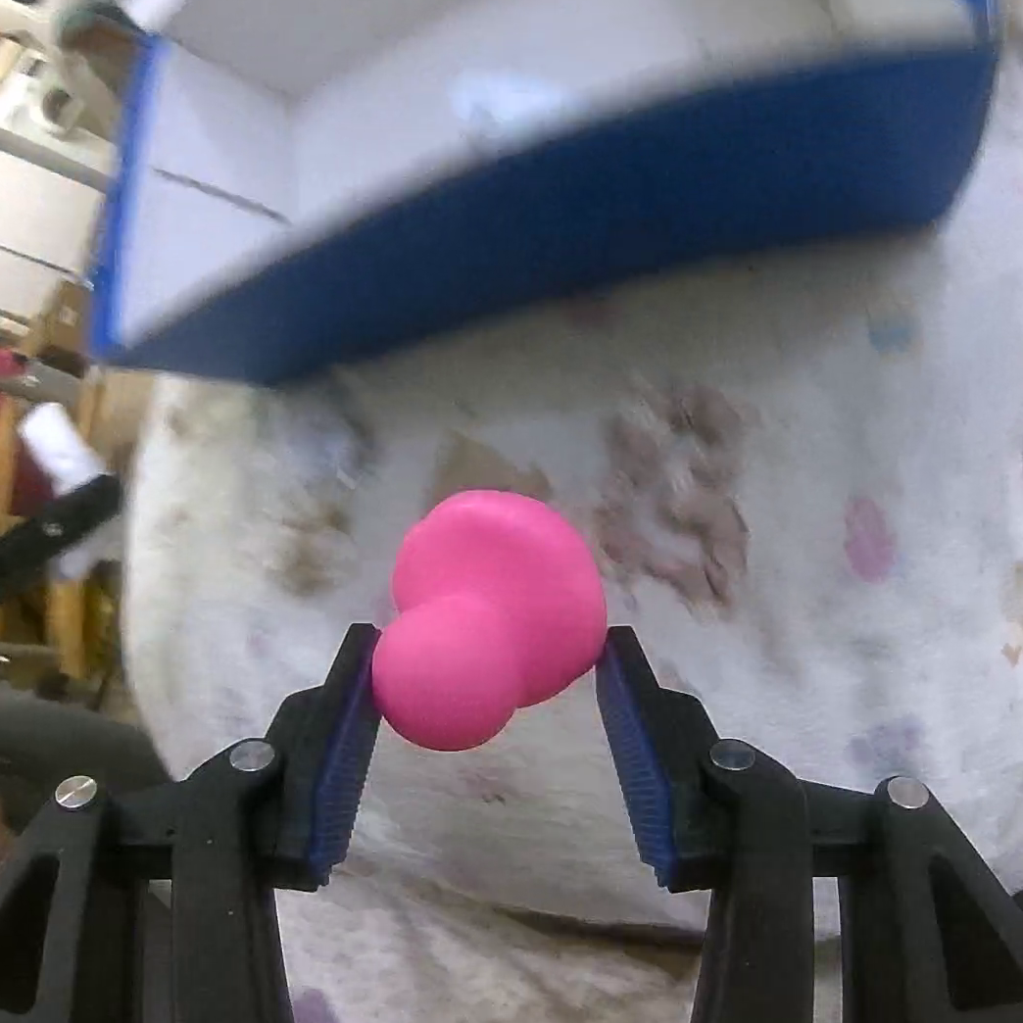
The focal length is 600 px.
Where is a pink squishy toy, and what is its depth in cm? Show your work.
Location: (489, 608)
Edge pixels: (373, 683), (583, 542)
Size in pixels = √((583 - 373)² + (683 - 542)²) = 253 px
Physical size ≈ 4.6 cm
Depth = focal length × physical size / size in pixels = 600 × 4.6 / 253 = 10.9 cm
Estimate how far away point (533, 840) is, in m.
0.198
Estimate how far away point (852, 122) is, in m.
0.101
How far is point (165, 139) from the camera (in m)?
0.255
